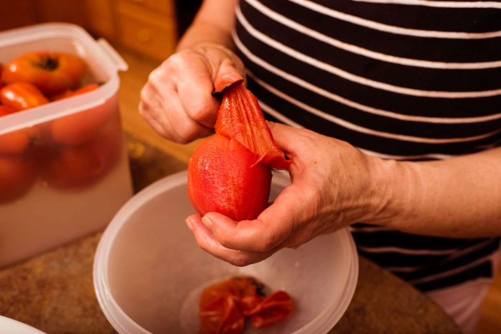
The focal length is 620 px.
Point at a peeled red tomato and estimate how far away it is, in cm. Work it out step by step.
Location: (235, 160)
Endpoints: (225, 215), (247, 89)
Size in pixels = sqrt((247 - 225)^2 + (215 - 89)^2) = 128 px
Physical size: about 10.3 cm
Distance from the camera = focal length * physical size / size in pixels = 620 * 10.3 / 128 = 49.9 cm
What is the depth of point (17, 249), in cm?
63.3
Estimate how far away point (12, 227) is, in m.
0.62
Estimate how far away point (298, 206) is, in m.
0.48
